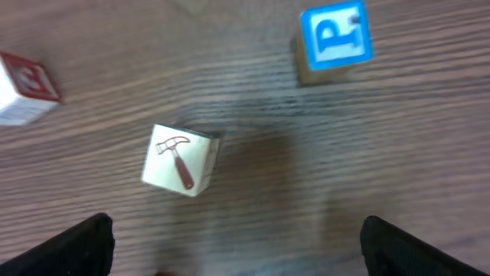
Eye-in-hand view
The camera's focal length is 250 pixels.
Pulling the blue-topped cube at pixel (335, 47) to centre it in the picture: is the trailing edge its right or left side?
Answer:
right
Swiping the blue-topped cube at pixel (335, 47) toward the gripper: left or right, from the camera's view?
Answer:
left
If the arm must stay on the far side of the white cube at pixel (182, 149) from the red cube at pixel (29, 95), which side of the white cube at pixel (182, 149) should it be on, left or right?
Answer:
right
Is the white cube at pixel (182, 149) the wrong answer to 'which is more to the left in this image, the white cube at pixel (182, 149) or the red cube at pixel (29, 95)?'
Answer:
yes
